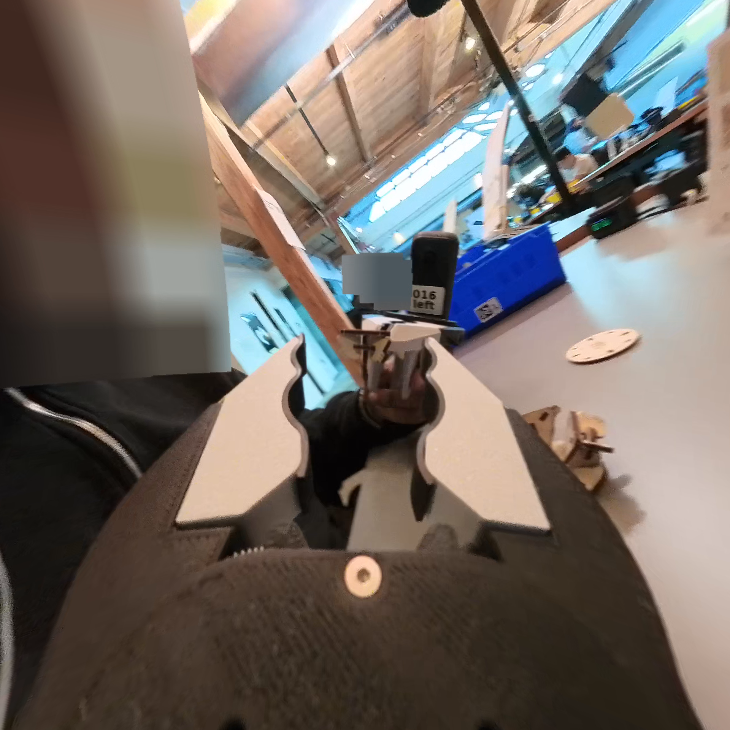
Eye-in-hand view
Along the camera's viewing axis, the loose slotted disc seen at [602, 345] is 27.2 cm out.
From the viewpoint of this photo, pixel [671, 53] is 431.9 cm away.
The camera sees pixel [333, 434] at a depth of 38.1 cm.
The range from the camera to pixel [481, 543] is 6.4 cm.
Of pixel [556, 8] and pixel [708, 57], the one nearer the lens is pixel [708, 57].
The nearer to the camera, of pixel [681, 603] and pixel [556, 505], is pixel [556, 505].
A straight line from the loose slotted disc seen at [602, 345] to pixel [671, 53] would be 724.0 cm long.
